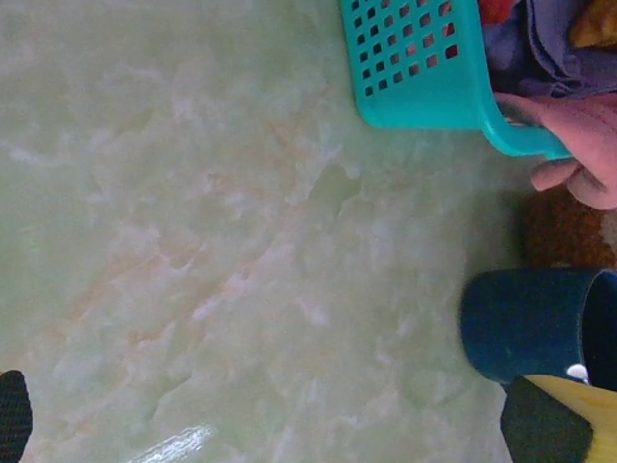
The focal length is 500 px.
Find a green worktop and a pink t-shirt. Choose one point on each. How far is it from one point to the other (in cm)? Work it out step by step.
Green worktop: at (107, 164), depth ~ 22.5 cm
Pink t-shirt: at (598, 145), depth ~ 25.4 cm
Offset across the image ~ 24.6 cm
Depth offset = 25.4 - 22.5 = 2.9 cm
Total distance = sqrt(offset across the image**2 + depth offset**2) = sqrt(24.6**2 + 2.9**2) = 24.8 cm
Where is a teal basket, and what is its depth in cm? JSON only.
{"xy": [409, 25], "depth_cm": 25.9}
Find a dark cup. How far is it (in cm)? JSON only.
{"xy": [542, 321], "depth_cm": 31.1}
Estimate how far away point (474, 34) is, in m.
0.219
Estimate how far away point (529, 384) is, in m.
0.085
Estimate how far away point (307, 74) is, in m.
0.300
